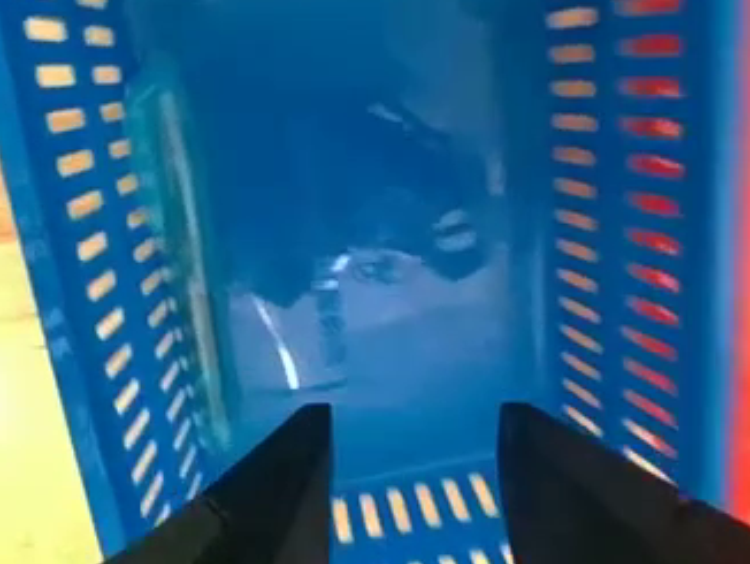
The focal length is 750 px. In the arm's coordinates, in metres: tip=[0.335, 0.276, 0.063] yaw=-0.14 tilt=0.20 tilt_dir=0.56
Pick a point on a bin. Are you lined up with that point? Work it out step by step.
Bin: at (348, 240)
Where the gripper would land: (353, 328)
Error right in the picture ≈ -0.001 m
Error up in the picture ≈ 0.021 m
Picture right, in the arm's axes = (cos(yaw), sin(yaw)) = (cos(-0.14), sin(-0.14)) = (0.990, -0.140)
Picture up, in the arm's axes = (-sin(yaw), cos(yaw)) = (0.140, 0.990)
Move = error right × picture right + error up × picture up = -0.001 × (0.990, -0.140) + 0.021 × (0.140, 0.990) = (0.002, 0.021) m
Goal = tip + move = (0.335, 0.276) + (0.002, 0.021) = (0.337, 0.297) m
Distance to move = √(0.002² + 0.021²) = 0.021 m
Lined up (within 0.02 m)? 0.021 ≥ 0.02, so no
